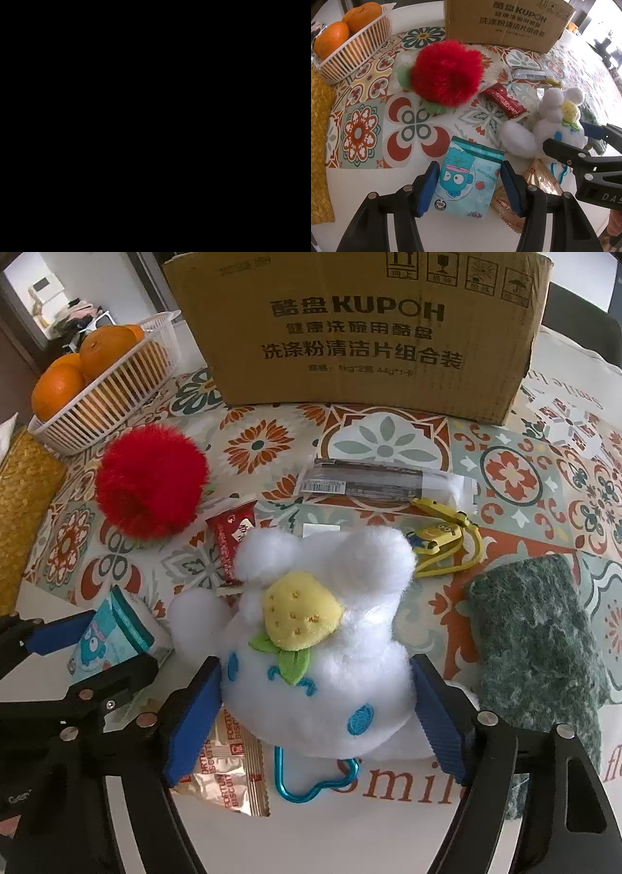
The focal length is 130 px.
Input: When you look at this picture and think about how far things are from the camera, which would you say is nearer, point (514, 166) or the red fluffy pom-pom at (448, 72)?
Output: red fluffy pom-pom at (448, 72)
Input: Let me check the distance from the light blue tissue pack at (465, 181) to point (515, 126). Use cm. Just the number.
Output: 7.5
Input: Let me know the depth of the light blue tissue pack at (465, 181). Use cm. Just the number.
Output: 10.2
